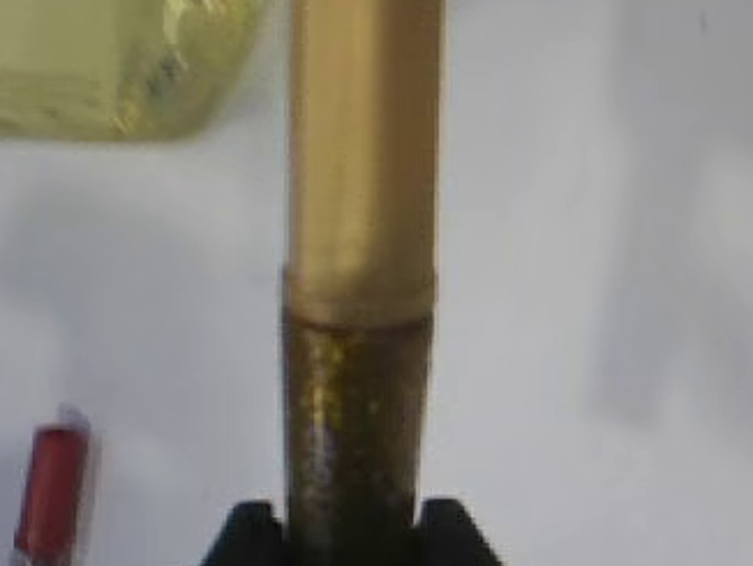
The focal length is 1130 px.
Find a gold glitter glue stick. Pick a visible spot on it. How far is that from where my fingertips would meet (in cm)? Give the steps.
Where the fingertips would meet: pixel (340, 534), depth ≈ 12.1 cm
Gold glitter glue stick: pixel (361, 202), depth ≈ 8.7 cm
Forward = object depth - fingertip depth = 8.7 - 12.1 = -3.4 cm
Right of the fingertips ≈ 0.2 cm
Down from the fingertips ≈ -3.3 cm
Total distance = sqrt(forward^2 + right^2 + down^2) = sqrt((-3.4)^2 + 0.2^2 + (-3.3)^2) = 4.7 cm
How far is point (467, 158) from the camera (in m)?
0.253
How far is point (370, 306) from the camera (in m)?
0.090
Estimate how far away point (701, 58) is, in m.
0.225
